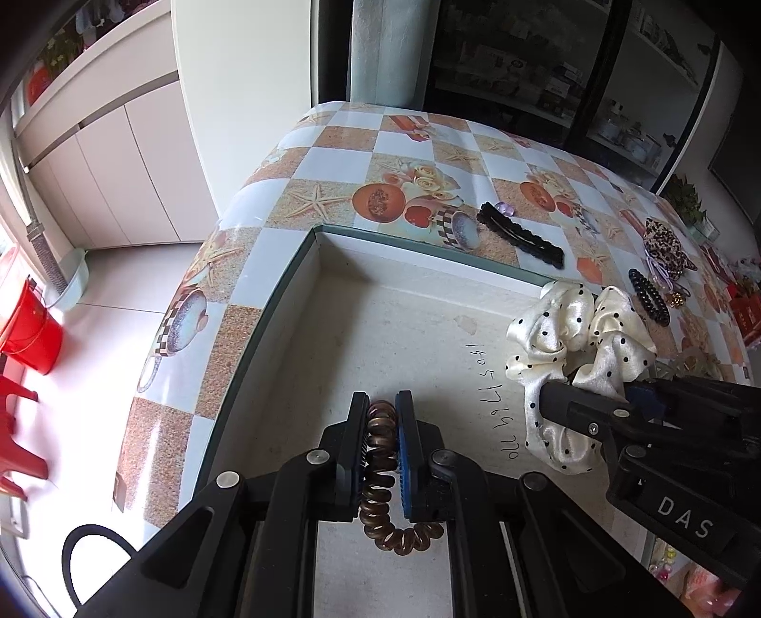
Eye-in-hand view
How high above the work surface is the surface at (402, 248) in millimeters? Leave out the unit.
33
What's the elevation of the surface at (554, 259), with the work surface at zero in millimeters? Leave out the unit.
0
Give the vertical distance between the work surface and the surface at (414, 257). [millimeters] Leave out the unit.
30
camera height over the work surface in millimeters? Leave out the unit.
136
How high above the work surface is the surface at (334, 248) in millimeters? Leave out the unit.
24
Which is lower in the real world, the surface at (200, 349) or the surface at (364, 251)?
surface at (200, 349)
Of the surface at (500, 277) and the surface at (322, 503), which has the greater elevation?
surface at (322, 503)
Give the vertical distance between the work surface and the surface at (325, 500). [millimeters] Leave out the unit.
53
